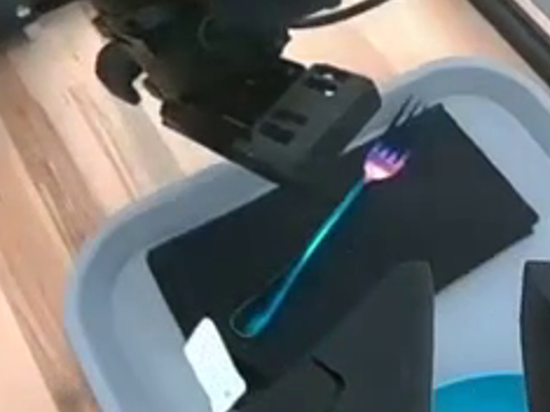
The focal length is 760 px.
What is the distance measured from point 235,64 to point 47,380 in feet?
0.774

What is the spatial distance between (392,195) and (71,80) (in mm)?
254

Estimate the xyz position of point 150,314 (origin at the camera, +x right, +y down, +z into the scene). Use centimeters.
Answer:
(-7.3, 6.6, 49.1)

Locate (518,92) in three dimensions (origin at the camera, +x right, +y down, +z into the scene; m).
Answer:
(0.182, -0.084, 0.543)

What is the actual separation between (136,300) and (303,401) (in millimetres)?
439

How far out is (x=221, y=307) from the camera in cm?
48.6

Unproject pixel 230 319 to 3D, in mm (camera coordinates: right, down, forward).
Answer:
(-25, 69, 481)

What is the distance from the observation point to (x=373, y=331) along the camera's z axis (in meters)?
0.081

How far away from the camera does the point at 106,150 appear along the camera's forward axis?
55.6 cm

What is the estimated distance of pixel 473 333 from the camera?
0.473 meters

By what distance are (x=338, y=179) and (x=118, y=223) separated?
14.5 cm

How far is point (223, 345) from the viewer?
47.5cm

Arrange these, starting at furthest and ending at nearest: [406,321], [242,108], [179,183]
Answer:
[179,183] → [242,108] → [406,321]

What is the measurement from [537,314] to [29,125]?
0.524 metres

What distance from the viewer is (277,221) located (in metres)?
0.512

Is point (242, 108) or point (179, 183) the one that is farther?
point (179, 183)

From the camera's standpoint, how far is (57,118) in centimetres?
57.1

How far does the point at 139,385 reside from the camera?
470mm

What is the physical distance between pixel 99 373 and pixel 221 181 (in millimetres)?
139

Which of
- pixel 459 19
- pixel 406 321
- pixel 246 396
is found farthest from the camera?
pixel 459 19

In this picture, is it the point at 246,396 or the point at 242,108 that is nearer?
the point at 242,108

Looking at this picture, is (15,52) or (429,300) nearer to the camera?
(429,300)

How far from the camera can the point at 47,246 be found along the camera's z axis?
20.54 inches
